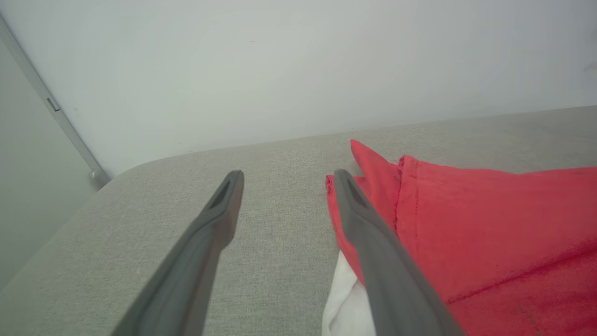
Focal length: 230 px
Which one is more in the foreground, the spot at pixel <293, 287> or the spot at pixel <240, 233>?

The spot at pixel <293, 287> is closest.

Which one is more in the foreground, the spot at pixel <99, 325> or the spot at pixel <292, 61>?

The spot at pixel <99, 325> is closest.

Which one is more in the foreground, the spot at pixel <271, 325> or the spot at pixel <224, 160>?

The spot at pixel <271, 325> is closest.

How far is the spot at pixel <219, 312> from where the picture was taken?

Close to 18.2 cm.

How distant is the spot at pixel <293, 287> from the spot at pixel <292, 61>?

My estimate is 48.4 cm.

